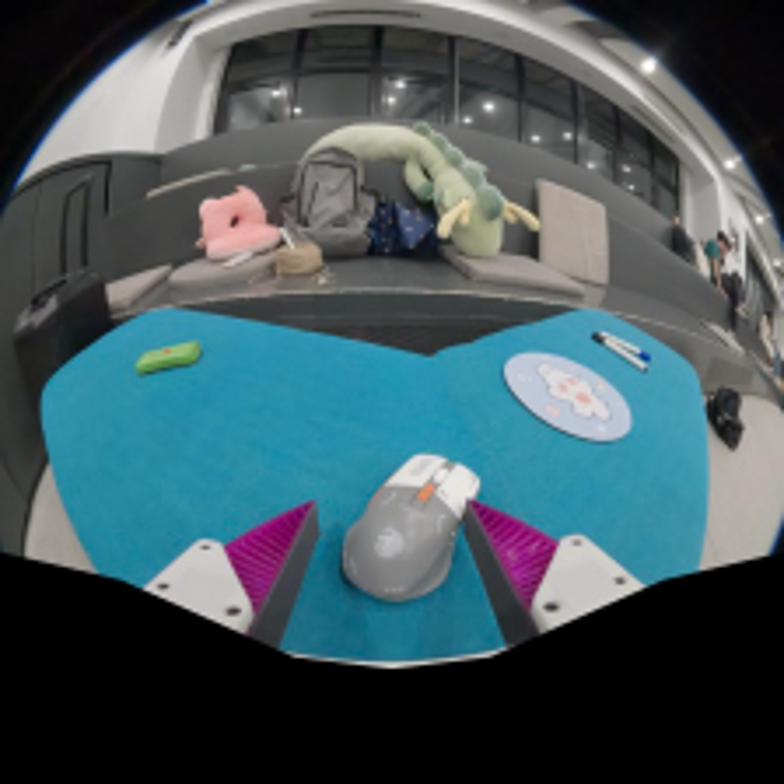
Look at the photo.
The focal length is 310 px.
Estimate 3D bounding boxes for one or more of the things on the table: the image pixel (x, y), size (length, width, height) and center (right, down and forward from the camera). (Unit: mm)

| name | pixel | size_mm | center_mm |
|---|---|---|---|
| gray computer mouse | [400, 547] | [112, 65, 34] | [16, 89, 193] |

